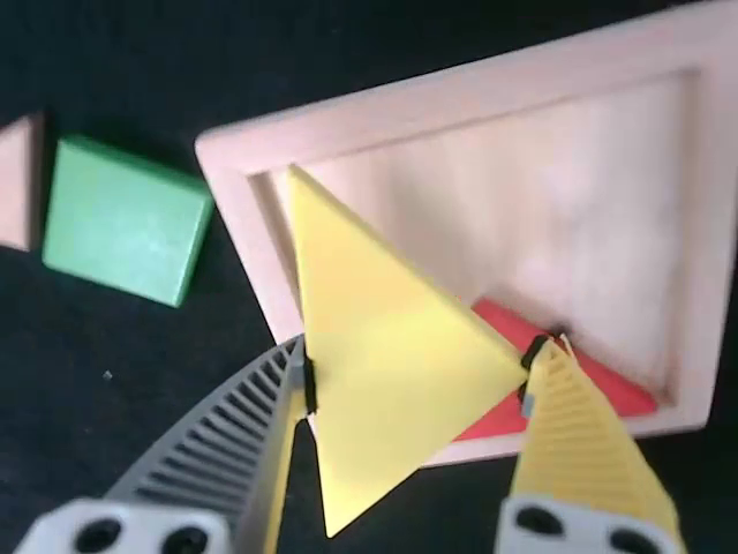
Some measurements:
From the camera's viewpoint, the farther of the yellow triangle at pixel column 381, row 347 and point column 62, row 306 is point column 62, row 306.
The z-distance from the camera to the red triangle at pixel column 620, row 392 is 17 cm.
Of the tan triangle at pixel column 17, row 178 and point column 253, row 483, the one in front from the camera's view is point column 253, row 483.
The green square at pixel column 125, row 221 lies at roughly 14 cm from the camera.
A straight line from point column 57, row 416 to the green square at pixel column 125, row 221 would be 8 cm long.
